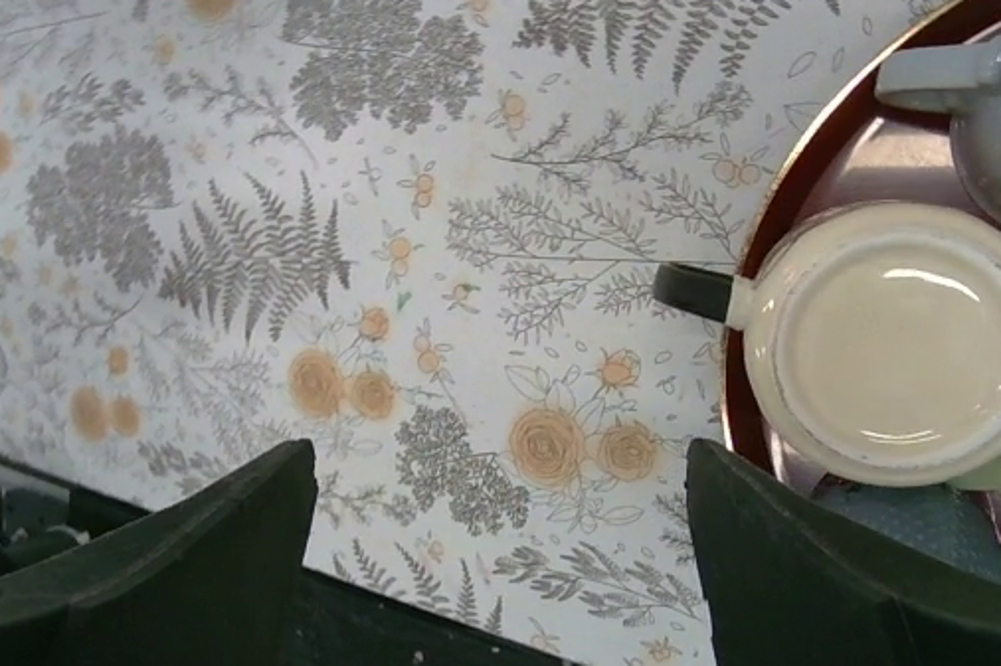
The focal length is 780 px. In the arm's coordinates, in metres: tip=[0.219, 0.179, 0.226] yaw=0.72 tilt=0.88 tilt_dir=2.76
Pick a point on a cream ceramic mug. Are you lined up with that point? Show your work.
Cream ceramic mug: pixel (897, 325)
Where the gripper would land, going straight down: (728, 361)
Offset right in the image ≈ 0.062 m
Offset up in the image ≈ 0.021 m
Image right, in the arm's axes = (cos(yaw), sin(yaw)) = (cos(0.72), sin(0.72)) = (0.752, 0.659)
Image up, in the arm's axes = (-sin(yaw), cos(yaw)) = (-0.659, 0.752)
Move = offset right × image right + offset up × image up = 0.062 × (0.752, 0.659) + 0.021 × (-0.659, 0.752) = (0.033, 0.057) m
New position = tip + move = (0.219, 0.179) + (0.033, 0.057) = (0.252, 0.236) m
Length of the move = √(0.033² + 0.057²) = 0.066 m
Lined up (within 0.02 m)? 0.066 ≥ 0.02, so no
